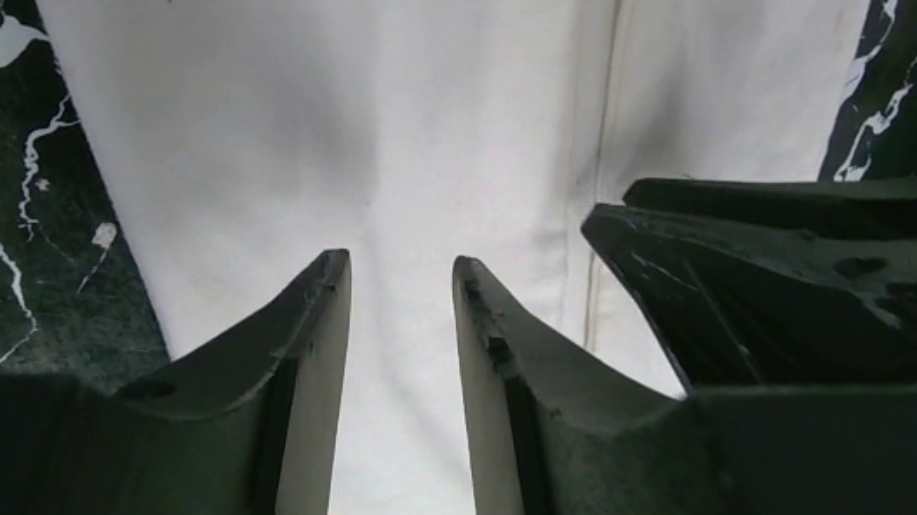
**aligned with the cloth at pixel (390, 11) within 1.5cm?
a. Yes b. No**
b

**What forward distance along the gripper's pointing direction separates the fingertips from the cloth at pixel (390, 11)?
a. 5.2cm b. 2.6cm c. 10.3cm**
a

